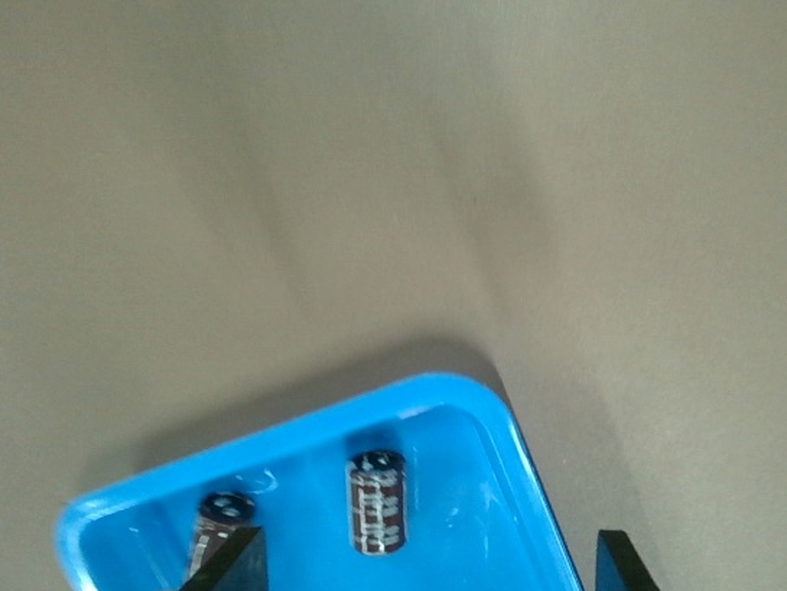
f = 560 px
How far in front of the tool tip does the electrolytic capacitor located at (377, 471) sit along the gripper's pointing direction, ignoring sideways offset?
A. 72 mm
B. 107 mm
B
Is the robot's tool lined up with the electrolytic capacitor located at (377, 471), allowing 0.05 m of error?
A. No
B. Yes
B
